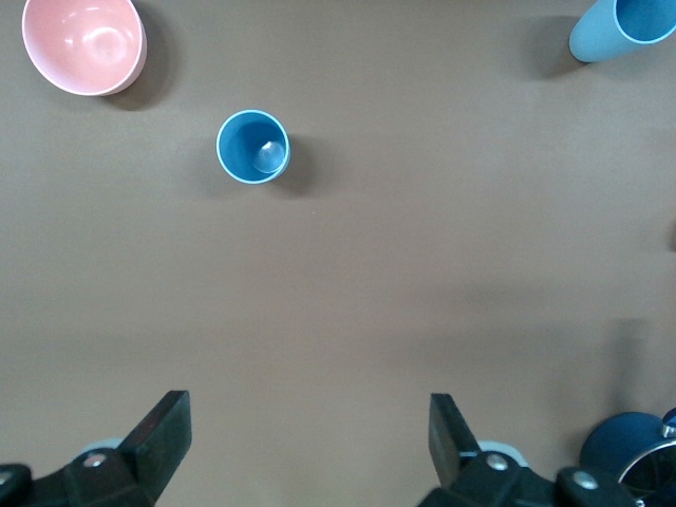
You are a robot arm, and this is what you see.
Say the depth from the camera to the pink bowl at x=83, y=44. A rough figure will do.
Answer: The z-distance from the camera to the pink bowl at x=83, y=44 is 50 centimeters.
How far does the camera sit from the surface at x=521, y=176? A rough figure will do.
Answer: The picture puts the surface at x=521, y=176 at a depth of 55 centimeters.
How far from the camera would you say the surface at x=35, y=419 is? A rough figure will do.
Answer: From the lens, the surface at x=35, y=419 is about 60 centimeters away.
